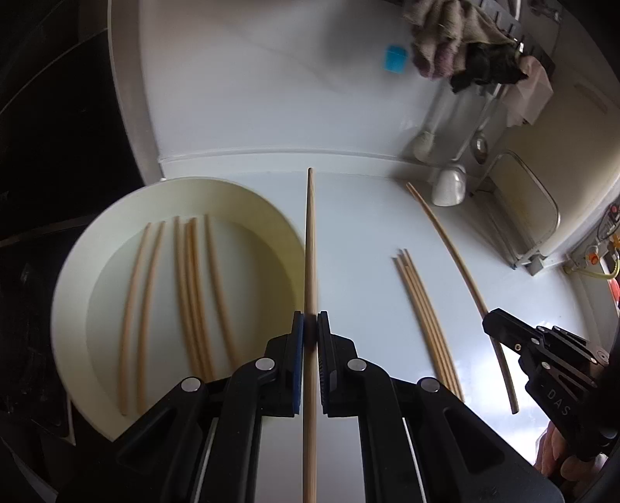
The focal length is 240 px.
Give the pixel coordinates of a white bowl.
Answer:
(73, 279)

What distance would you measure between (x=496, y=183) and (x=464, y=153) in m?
0.108

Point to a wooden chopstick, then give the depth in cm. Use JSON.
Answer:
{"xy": [310, 247], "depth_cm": 15.4}

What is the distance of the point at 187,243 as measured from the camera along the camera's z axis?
0.257m

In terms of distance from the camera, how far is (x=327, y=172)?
0.414 metres

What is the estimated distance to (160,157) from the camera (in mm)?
322

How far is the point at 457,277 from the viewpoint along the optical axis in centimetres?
32.7

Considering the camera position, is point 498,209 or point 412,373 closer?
point 412,373

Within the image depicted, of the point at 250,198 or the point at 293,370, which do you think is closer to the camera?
the point at 293,370

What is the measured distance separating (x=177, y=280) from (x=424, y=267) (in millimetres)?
331

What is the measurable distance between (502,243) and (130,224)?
68.1cm

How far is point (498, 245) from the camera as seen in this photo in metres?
0.395

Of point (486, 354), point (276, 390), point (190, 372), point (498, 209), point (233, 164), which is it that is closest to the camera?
point (276, 390)

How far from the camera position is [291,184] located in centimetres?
38.1

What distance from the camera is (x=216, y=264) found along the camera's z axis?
25.0 cm

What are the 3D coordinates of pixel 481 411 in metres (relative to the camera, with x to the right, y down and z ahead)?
(0.232, 0.208, 0.209)

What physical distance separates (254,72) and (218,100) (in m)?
0.068

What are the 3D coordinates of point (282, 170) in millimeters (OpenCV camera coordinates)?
(-48, -154, 396)

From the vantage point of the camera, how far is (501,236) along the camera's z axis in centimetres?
39.1
